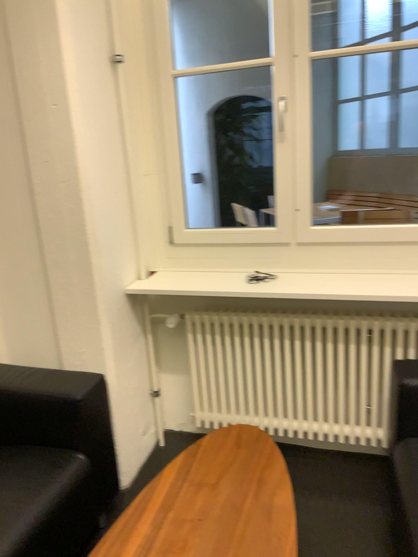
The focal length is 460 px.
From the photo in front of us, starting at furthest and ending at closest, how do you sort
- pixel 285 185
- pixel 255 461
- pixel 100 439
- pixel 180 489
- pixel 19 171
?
pixel 285 185
pixel 19 171
pixel 100 439
pixel 255 461
pixel 180 489

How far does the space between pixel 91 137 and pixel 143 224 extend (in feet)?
1.77

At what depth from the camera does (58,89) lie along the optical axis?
1.74m

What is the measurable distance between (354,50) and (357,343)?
1225 millimetres

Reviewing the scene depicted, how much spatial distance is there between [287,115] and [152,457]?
173 centimetres

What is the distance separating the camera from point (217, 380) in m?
2.25

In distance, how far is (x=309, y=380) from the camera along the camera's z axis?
2.08 metres

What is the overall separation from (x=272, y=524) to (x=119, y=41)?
1875 mm

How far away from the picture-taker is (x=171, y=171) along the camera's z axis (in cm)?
228

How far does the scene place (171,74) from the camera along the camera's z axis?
7.19 feet

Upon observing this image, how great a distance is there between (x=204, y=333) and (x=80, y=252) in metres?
0.71

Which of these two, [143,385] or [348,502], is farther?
[143,385]

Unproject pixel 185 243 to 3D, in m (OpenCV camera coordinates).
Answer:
(-0.12, -0.14, 2.33)

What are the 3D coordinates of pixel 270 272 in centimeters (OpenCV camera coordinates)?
(29, 0, 217)

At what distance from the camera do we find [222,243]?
2283mm

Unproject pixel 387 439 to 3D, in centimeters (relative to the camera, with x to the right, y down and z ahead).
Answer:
(84, 78, 218)

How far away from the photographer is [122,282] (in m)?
2.01

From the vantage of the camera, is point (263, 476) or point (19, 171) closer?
point (263, 476)

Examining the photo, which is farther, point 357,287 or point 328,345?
point 328,345

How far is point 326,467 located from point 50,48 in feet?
7.00

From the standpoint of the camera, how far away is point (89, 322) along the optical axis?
1965 millimetres

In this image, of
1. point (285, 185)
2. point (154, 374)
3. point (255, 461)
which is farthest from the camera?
point (154, 374)

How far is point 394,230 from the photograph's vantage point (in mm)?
1989
